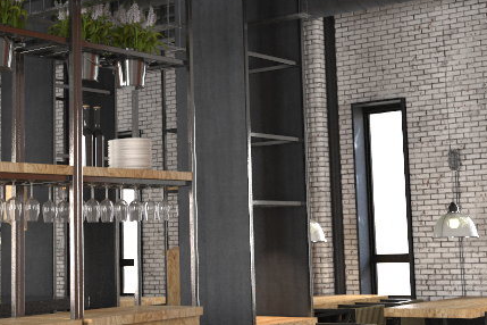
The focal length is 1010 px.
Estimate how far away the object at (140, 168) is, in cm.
752.2
